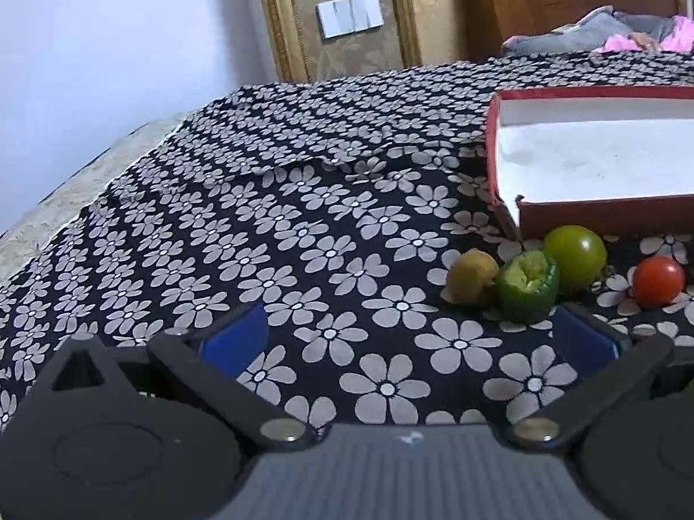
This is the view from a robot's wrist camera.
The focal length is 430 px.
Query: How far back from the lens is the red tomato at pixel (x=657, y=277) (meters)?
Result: About 0.183 meters from the camera.
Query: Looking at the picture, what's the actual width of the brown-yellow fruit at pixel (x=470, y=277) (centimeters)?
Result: Around 2.3 centimeters, I'd say.
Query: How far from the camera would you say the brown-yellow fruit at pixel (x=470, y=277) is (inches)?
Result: It's about 8.1 inches away.
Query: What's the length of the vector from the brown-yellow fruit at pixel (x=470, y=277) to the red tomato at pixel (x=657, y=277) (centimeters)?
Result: 9.4 centimeters
